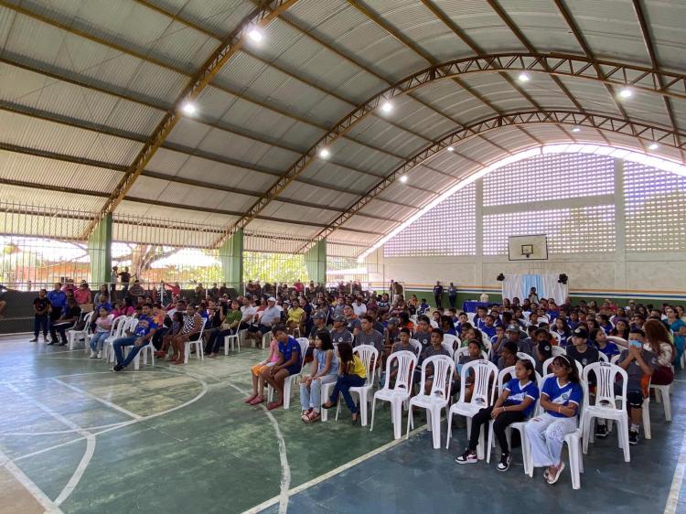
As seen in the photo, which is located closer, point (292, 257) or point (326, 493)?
point (326, 493)

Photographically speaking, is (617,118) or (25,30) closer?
(25,30)

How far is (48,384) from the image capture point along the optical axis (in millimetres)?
6984

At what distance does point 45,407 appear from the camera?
584 centimetres

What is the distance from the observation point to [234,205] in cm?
1873

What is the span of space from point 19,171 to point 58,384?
929 cm

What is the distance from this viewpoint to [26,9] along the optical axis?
30.7 ft

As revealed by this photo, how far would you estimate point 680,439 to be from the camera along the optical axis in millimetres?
4855

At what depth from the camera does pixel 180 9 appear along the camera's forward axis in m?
10.2

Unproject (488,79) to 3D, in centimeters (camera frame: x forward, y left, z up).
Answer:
(1435, -494, 603)

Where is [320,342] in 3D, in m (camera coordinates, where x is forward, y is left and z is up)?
(5.73, 0.30, -1.16)

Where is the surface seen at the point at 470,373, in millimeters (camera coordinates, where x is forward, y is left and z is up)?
(5605, -1688, -1543)

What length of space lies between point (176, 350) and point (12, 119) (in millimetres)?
8497

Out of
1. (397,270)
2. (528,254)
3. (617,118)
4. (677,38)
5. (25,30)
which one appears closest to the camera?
(677,38)

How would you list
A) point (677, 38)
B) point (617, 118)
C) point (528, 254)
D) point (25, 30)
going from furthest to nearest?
point (528, 254) → point (617, 118) → point (25, 30) → point (677, 38)

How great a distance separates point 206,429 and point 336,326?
257 centimetres

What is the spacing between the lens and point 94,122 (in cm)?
1282

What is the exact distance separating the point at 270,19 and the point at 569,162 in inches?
631

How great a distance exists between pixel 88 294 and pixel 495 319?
10.8 m

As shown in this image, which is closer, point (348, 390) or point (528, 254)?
point (348, 390)

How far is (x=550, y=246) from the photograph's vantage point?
2062 centimetres

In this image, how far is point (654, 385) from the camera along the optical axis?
5.45m

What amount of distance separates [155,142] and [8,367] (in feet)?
26.9
